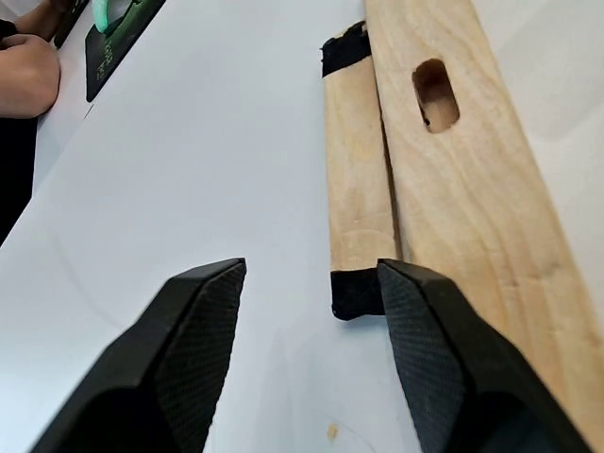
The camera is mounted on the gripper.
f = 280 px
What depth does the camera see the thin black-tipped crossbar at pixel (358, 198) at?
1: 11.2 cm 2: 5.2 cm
1
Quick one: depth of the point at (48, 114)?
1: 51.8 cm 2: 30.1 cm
1
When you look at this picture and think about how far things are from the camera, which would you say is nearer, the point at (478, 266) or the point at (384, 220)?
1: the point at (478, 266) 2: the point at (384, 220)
1
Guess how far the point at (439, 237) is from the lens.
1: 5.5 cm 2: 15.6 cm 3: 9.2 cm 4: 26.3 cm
3
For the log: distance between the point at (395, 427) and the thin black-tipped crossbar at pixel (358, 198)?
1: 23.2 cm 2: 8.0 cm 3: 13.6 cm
2
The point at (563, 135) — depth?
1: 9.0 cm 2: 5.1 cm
1
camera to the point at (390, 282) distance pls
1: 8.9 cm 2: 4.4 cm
1
